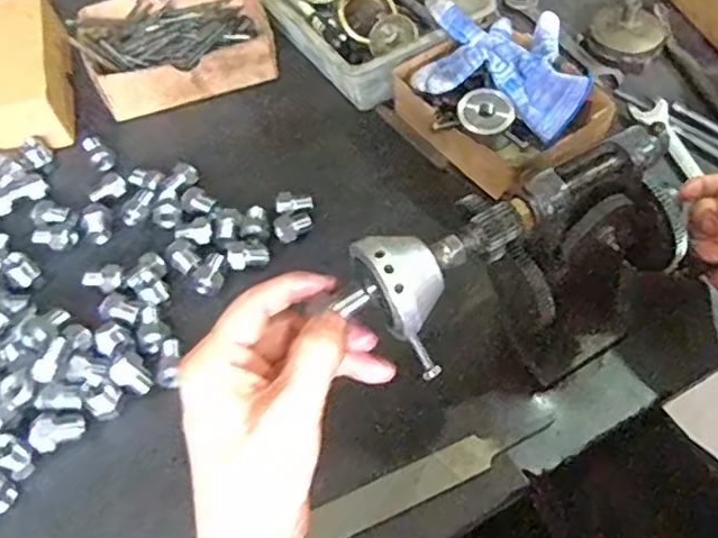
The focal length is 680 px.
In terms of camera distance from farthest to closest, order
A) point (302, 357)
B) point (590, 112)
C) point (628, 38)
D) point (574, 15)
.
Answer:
point (574, 15)
point (628, 38)
point (590, 112)
point (302, 357)

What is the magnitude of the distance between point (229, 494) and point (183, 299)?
275 mm

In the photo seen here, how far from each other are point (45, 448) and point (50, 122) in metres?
0.30

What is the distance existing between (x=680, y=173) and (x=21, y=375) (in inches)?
21.27

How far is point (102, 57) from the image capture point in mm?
650

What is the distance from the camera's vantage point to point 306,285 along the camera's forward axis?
330mm

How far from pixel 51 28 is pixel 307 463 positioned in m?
0.57

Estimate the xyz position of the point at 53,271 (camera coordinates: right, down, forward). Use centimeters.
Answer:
(-24.0, 0.0, 56.8)

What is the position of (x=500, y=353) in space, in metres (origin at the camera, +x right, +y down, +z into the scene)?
(0.102, 0.060, 0.484)

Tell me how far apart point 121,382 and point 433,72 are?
348 millimetres

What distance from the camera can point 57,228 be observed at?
58.1 cm

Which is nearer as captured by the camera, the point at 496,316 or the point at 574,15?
the point at 496,316

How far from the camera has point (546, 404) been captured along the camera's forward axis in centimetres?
47.0

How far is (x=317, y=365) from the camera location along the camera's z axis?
11.43 inches

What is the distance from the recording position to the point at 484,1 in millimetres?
627

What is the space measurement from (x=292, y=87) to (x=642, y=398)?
1.476ft

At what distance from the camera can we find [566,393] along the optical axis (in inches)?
18.59

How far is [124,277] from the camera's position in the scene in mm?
542

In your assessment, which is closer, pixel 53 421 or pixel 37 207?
pixel 53 421

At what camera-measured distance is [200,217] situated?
22.35 inches

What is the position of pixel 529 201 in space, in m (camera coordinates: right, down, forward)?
(0.092, -0.036, 0.356)

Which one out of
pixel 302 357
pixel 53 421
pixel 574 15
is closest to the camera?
pixel 302 357

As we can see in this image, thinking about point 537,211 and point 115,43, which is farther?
point 115,43
